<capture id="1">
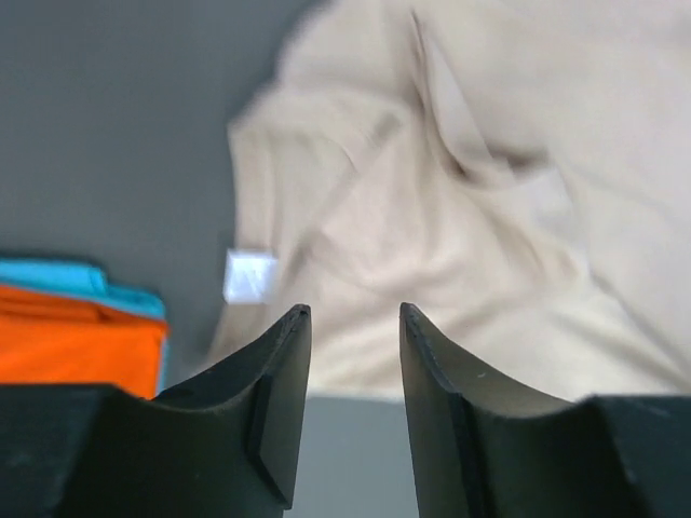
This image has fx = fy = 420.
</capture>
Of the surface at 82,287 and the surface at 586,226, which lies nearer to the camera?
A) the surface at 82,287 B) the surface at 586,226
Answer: A
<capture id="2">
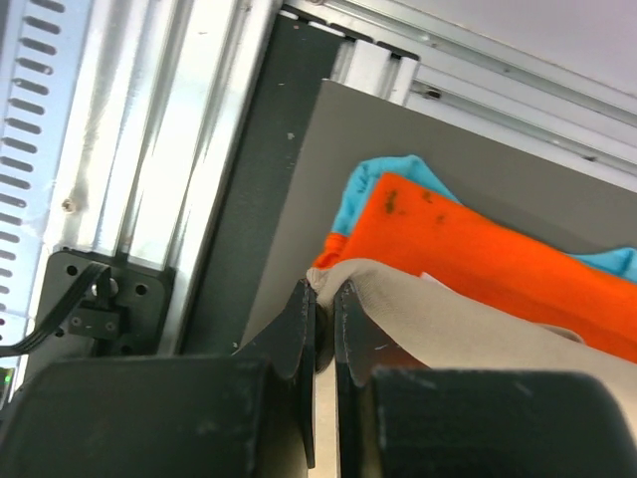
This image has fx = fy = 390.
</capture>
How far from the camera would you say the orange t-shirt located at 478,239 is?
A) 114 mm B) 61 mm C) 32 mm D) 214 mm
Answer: D
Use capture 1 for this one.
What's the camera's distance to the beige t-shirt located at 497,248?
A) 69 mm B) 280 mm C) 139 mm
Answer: B
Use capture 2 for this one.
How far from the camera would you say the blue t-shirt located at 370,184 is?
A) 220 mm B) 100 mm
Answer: A
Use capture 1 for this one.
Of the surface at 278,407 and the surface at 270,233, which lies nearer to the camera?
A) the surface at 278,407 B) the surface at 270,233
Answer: A
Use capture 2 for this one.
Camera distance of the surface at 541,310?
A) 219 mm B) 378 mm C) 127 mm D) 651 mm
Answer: A
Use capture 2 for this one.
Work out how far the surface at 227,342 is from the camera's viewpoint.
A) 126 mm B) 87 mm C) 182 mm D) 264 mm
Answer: D
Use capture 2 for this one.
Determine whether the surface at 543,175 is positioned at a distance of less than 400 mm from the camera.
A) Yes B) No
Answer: A
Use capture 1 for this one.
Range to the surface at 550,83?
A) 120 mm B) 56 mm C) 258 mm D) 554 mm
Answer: C
